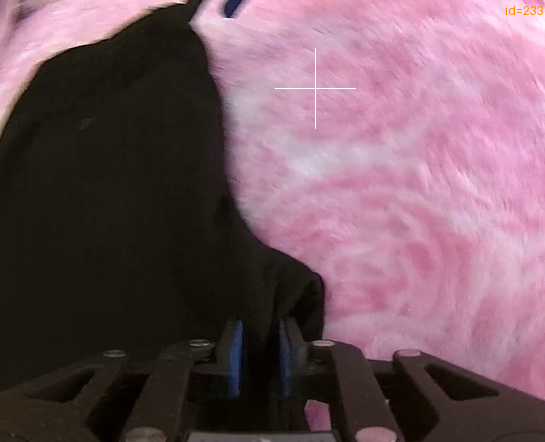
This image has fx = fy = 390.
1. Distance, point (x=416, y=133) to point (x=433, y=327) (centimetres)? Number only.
14.2
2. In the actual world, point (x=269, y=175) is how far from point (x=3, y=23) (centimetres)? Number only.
69.1
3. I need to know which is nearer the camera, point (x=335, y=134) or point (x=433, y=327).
point (x=433, y=327)
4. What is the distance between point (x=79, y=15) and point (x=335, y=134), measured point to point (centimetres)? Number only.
55.1
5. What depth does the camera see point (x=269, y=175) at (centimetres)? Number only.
27.1
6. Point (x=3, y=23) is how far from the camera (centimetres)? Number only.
56.1
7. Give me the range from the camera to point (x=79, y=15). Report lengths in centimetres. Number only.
55.5
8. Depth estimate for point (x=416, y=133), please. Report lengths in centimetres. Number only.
26.5
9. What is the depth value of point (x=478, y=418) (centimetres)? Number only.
6.1
